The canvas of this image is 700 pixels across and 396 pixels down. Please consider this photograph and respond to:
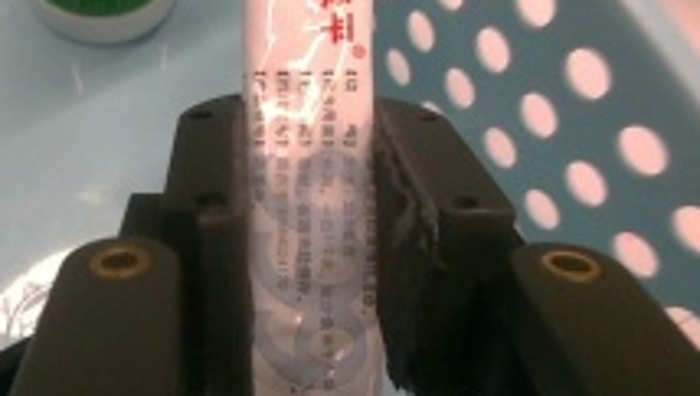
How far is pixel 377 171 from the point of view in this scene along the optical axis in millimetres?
104

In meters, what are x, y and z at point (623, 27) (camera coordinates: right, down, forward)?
(0.040, -0.025, 0.112)

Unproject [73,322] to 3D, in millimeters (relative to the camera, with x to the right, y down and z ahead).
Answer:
(-27, 12, 67)

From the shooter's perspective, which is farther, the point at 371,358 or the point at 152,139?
the point at 152,139

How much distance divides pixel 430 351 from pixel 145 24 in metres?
0.122

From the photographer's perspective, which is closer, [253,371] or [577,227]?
[253,371]

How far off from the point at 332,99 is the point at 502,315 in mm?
38

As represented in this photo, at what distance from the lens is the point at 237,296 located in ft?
0.279

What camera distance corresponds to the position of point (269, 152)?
101 millimetres

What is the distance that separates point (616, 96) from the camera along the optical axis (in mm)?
118

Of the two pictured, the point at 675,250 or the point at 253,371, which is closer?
the point at 253,371

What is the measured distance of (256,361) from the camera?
3.85 inches

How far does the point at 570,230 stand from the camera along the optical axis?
143 millimetres

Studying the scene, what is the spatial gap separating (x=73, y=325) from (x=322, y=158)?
46 millimetres

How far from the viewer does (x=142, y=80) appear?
17.7cm

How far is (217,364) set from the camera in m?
0.087

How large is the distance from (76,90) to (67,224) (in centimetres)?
3.5
